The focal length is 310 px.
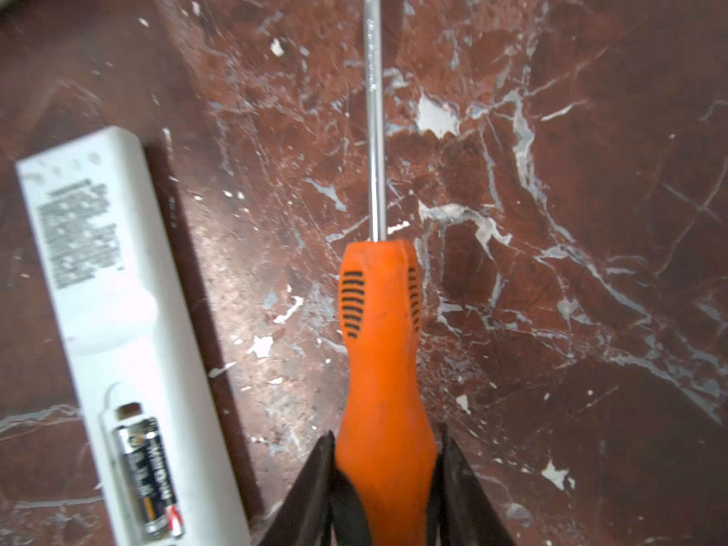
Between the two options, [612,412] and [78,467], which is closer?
[612,412]

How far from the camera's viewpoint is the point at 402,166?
13.7 cm

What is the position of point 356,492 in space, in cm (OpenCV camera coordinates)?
(-0.2, 4.9, 7.4)

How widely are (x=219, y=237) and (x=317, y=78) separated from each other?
82mm

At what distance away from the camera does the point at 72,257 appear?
0.445 ft

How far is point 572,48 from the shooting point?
0.419 ft

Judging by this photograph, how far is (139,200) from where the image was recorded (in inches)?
5.40

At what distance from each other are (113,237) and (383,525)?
0.142 metres

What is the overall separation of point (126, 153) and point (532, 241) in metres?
0.178

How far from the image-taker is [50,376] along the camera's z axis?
0.158m

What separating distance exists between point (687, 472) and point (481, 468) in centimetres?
8.8

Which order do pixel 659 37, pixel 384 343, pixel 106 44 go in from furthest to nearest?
pixel 106 44 > pixel 659 37 > pixel 384 343

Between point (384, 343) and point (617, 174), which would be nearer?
point (384, 343)

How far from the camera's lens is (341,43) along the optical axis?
139 millimetres

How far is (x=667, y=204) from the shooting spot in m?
0.123

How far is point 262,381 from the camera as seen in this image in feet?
0.478

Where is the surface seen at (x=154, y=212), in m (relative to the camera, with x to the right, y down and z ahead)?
(-0.092, -0.025, 0.142)

